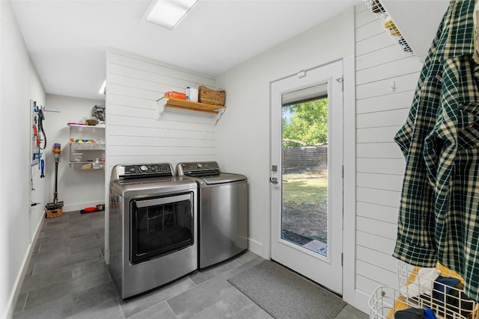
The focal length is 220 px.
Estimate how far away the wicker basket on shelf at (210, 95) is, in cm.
302.0
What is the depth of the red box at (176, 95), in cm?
269.1
